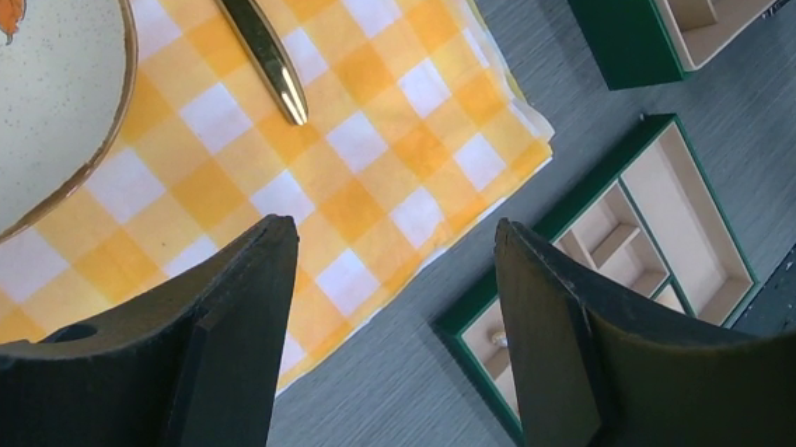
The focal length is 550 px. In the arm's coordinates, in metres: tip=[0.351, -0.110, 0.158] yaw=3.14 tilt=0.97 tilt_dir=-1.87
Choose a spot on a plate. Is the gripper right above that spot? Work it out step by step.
Plate: pixel (27, 60)
Where the gripper would land: (286, 206)
Offset right in the picture ≈ -0.109 m
Offset up in the picture ≈ 0.062 m
Picture right, in the arm's axes = (cos(yaw), sin(yaw)) = (cos(3.14), sin(3.14)) = (-1.000, 0.002)
Picture up, in the arm's axes = (-sin(yaw), cos(yaw)) = (-0.002, -1.000)
Move = offset right · picture right + offset up · picture up = -0.109 · (-1.000, 0.002) + 0.062 · (-0.002, -1.000) = (0.109, -0.062) m
Goal = tip + move = (0.351, -0.110) + (0.109, -0.062) = (0.460, -0.172) m
Length of the move = √(0.109² + (-0.062)²) = 0.125 m
Lined up (within 0.02 m)? 0.125 ≥ 0.02, so no
